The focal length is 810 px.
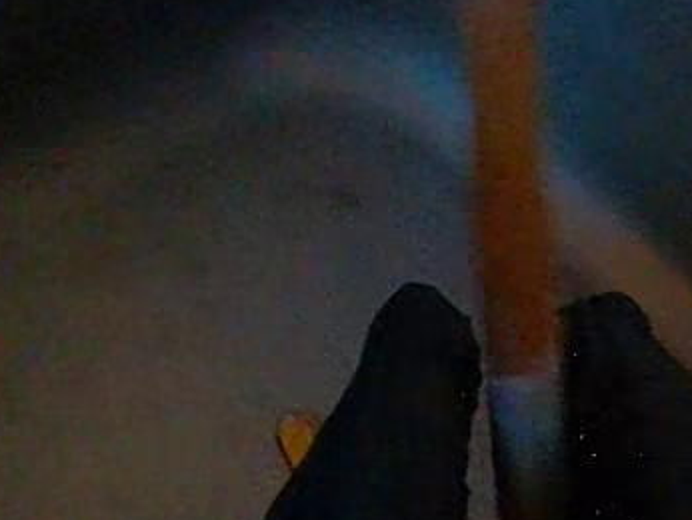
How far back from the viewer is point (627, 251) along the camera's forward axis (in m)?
0.334

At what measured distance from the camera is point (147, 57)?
0.293 metres

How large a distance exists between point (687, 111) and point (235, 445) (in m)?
0.212

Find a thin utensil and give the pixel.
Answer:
[501, 177]

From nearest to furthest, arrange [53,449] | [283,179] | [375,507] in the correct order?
[375,507], [53,449], [283,179]

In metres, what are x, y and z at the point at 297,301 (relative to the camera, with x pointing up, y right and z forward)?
(-0.015, -0.017, 0.294)

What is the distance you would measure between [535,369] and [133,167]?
0.237 metres

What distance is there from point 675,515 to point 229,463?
0.232m

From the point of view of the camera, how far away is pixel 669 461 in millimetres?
63

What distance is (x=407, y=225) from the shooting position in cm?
32.4

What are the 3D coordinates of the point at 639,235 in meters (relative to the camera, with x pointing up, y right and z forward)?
(0.011, 0.127, 0.332)

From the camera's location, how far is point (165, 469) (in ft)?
0.896

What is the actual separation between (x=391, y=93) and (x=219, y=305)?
4.81 inches

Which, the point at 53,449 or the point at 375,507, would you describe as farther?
the point at 53,449

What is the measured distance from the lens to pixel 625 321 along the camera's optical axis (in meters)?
0.084

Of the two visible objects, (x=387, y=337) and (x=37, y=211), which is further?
(x=37, y=211)

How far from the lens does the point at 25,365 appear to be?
0.906 ft

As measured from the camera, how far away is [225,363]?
0.285 metres

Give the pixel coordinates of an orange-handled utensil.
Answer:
(501, 137)
